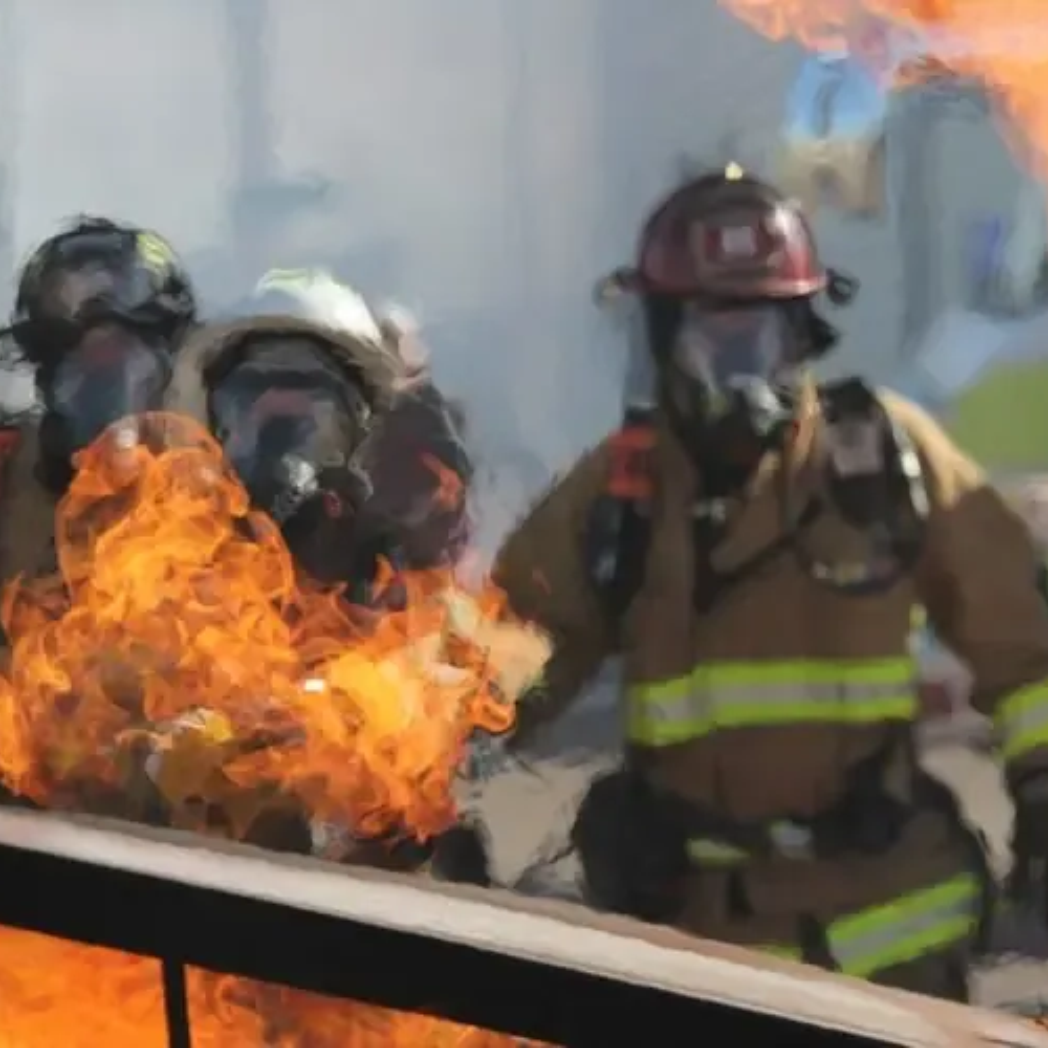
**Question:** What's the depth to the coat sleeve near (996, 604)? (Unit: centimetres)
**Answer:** Approximately 306.0 cm.

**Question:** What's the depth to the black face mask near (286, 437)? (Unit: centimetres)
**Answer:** Approximately 329.8 cm.

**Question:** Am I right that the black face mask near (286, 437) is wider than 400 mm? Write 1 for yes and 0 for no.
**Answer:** 0

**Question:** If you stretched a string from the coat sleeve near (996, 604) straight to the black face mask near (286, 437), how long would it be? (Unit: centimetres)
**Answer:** Approximately 104.3 cm.

